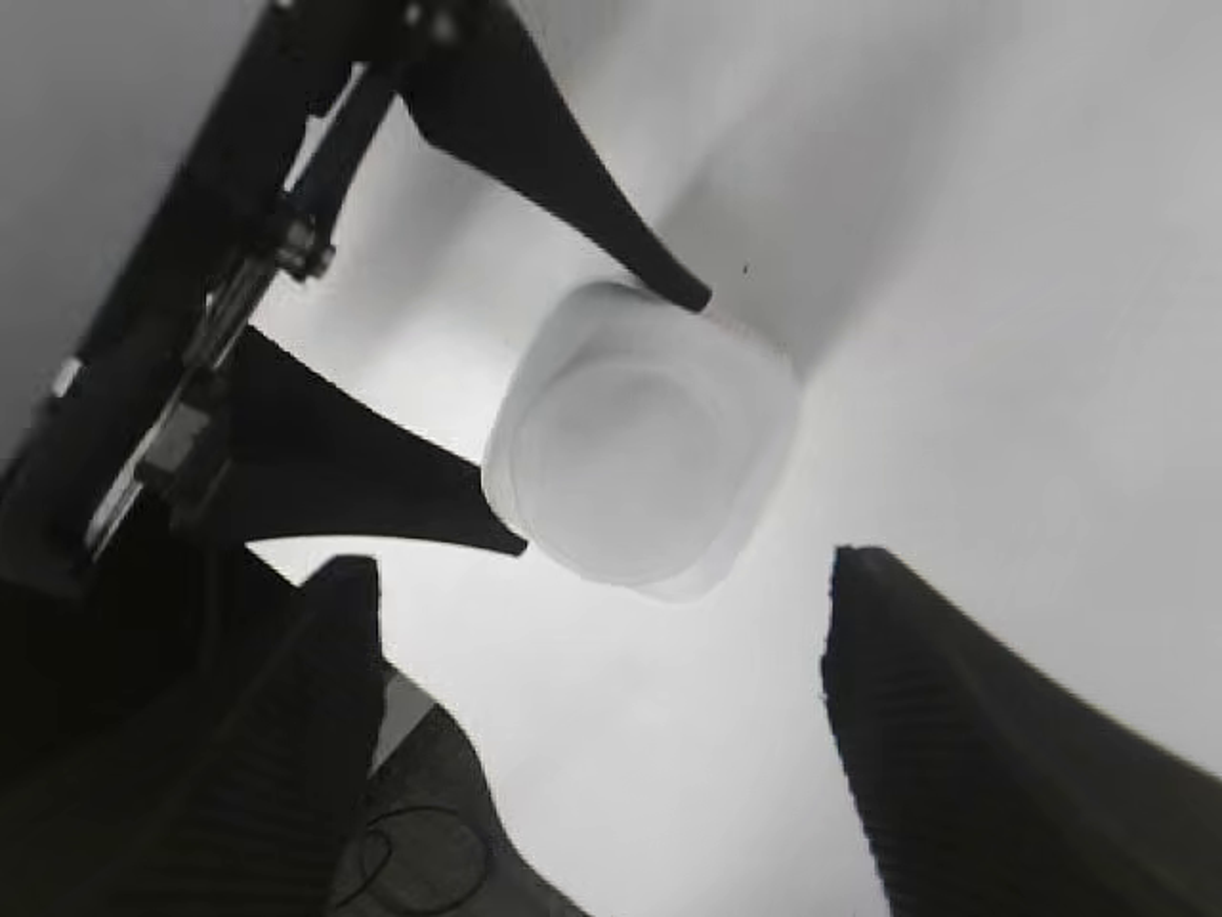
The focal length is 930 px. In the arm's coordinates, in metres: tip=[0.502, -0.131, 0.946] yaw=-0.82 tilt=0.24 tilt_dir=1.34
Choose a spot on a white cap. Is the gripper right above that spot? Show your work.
White cap: pixel (642, 430)
Where the gripper would land: (635, 513)
Offset right in the image ≈ 0.001 m
Offset up in the image ≈ 0.014 m
Image right, in the arm's axes = (cos(yaw), sin(yaw)) = (cos(-0.82), sin(-0.82)) = (0.682, -0.731)
Image up, in the arm's axes = (-sin(yaw), cos(yaw)) = (0.731, 0.682)
Move = offset right * image right + offset up * image up = 0.001 * (0.682, -0.731) + 0.014 * (0.731, 0.682) = (0.011, 0.009) m
Target = tip + move = (0.502, -0.131) + (0.011, 0.009) = (0.513, -0.122) m
Length of the move = sqrt(0.011^2 + 0.009^2) = 0.014 m
Lined up (within 0.02 m)? 0.014 < 0.02, so yes
